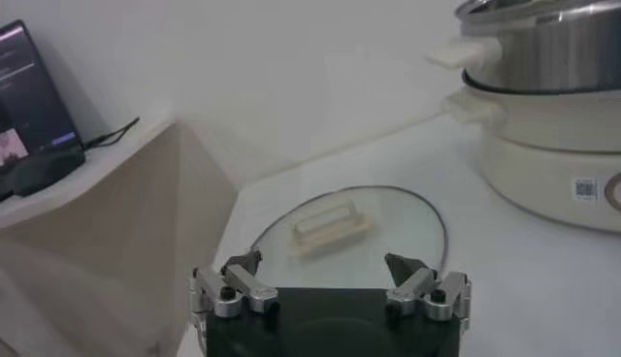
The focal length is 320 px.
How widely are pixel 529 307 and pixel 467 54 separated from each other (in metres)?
0.23

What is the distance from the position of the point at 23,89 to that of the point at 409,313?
780mm

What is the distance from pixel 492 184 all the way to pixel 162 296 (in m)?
0.83

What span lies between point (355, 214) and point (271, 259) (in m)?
0.14

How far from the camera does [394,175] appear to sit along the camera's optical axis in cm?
52.6

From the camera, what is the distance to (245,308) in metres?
0.15

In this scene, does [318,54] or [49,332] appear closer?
[318,54]

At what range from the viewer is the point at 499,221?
1.182ft

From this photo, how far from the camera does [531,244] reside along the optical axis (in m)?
0.32

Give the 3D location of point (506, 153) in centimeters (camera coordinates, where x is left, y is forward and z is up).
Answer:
(-21.0, 34.0, 2.8)

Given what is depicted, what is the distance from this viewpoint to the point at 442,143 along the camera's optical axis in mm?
555

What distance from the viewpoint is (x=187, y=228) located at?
2.515 feet

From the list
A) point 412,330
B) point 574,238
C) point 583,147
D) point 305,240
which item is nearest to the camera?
point 412,330

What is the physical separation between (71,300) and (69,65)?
62.0 centimetres

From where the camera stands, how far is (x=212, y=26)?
0.58 m

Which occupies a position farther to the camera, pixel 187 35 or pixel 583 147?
pixel 187 35

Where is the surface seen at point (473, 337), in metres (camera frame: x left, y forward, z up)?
(-0.135, 0.265, -0.132)

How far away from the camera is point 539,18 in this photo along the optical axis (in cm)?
24.2

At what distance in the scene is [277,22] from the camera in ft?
1.92

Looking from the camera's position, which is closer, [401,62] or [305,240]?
[305,240]

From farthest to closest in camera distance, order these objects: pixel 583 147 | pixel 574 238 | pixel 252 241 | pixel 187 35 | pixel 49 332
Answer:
pixel 49 332 > pixel 187 35 > pixel 252 241 > pixel 574 238 > pixel 583 147

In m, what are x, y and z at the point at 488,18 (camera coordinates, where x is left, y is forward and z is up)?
(-0.155, 0.277, 0.141)

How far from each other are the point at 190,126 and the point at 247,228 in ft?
0.89
